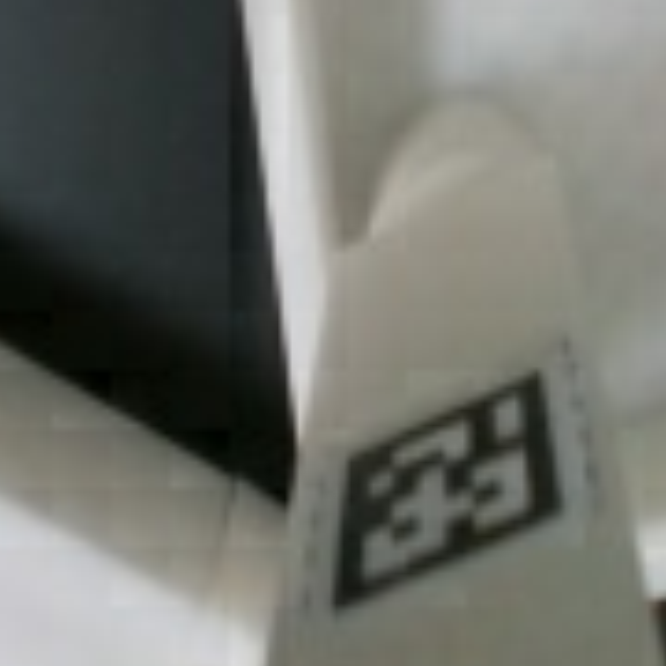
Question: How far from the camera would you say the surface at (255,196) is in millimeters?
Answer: 191mm

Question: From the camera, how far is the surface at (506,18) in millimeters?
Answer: 181mm

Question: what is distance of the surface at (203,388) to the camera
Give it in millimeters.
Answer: 197mm

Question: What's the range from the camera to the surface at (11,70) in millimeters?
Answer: 191mm

